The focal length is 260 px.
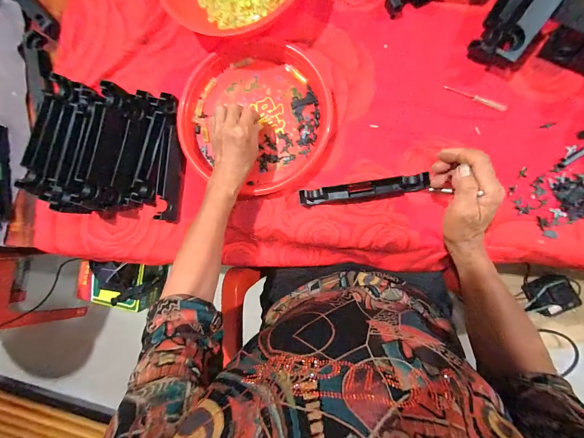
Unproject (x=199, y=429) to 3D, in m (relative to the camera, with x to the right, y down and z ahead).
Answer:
(-0.069, 0.157, 0.196)

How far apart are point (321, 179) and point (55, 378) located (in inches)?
64.03

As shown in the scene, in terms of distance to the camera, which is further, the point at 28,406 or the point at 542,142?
the point at 28,406

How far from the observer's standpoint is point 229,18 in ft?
1.450

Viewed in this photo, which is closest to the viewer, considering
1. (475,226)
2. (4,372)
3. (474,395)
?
(474,395)

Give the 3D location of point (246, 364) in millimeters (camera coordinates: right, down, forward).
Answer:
(-46, 147, 263)

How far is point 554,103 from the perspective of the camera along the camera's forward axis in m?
0.370

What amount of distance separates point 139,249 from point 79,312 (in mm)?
968

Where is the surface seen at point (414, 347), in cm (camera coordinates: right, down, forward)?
(12.1, 12.7, 25.9)

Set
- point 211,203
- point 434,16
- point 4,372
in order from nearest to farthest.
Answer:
point 211,203
point 434,16
point 4,372

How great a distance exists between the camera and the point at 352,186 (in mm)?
420

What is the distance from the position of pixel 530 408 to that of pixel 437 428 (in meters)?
0.150

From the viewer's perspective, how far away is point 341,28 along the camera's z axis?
43.9cm

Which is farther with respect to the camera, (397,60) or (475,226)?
(397,60)

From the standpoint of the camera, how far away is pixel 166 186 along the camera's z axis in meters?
0.443

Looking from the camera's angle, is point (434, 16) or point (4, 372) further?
point (4, 372)

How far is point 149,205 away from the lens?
0.475 m

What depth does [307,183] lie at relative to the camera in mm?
441

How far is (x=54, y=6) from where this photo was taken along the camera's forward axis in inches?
20.49

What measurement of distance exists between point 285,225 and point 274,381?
258 mm

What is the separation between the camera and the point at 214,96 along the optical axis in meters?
0.455

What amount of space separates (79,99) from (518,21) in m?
0.647

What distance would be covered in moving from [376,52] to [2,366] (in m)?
1.871
